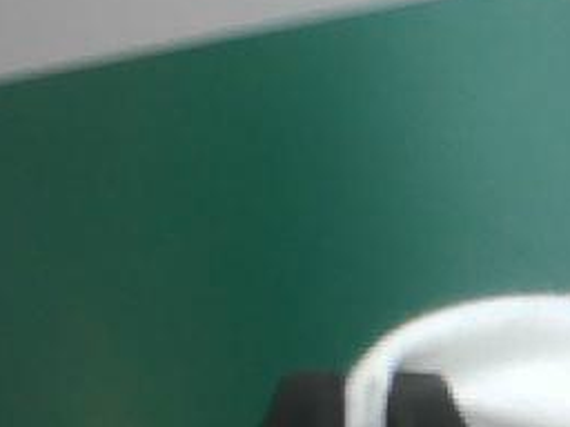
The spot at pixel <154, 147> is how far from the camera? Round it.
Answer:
29 inches
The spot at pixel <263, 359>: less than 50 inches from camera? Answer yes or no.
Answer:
Yes
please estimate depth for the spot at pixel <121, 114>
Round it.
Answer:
30 inches
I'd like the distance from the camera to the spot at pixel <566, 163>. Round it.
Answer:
25 inches
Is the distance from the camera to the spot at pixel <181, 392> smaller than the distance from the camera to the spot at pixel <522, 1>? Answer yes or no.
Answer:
Yes
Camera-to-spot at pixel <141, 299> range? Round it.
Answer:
26 inches
